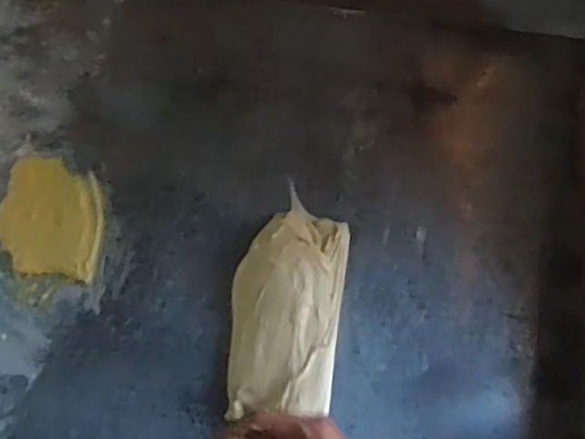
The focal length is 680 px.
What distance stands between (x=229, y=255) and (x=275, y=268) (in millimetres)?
62

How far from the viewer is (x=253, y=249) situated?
0.686 meters

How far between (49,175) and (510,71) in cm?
54.7

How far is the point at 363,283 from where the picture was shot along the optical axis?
696 millimetres

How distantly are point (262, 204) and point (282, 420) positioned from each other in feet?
0.962

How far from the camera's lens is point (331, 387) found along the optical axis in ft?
2.127

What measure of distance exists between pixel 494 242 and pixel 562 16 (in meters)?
1.310

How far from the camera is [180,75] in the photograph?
30.62 inches

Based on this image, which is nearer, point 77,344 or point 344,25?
point 77,344

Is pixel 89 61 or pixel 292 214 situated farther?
pixel 89 61

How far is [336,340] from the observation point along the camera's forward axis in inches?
26.32

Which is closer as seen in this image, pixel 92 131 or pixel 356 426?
pixel 356 426

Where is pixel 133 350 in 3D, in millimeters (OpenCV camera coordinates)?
(-159, 131, 672)

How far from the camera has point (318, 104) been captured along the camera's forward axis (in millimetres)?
763

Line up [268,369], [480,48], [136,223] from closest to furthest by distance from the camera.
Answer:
[268,369]
[136,223]
[480,48]

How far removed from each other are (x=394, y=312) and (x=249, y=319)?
0.147 m

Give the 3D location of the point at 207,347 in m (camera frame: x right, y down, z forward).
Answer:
(-0.085, 0.128, 0.672)

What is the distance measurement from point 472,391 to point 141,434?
1.065 ft

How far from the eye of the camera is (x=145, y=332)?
67.7cm

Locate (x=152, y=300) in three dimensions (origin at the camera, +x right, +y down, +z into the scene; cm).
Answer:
(-14.3, 8.3, 68.7)

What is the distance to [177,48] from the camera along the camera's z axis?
2.590ft

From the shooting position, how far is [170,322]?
68.1 centimetres

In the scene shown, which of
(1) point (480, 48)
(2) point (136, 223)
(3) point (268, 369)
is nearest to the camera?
(3) point (268, 369)
